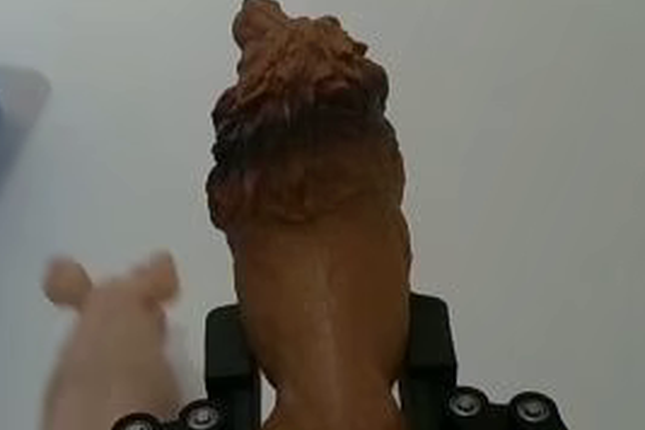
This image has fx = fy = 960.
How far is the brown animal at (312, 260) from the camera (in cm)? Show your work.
Physical size ≈ 2.9 cm
Opposite edges: (234, 268), (410, 251)
Apparent size = √((410 - 234)² + (268 - 251)²) = 177 px
Distance from the camera = focal length × physical size / apparent size = 960 × 2.9 / 177 = 15.7 cm
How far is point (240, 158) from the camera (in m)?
0.15
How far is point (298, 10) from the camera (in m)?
0.35
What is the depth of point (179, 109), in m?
0.32
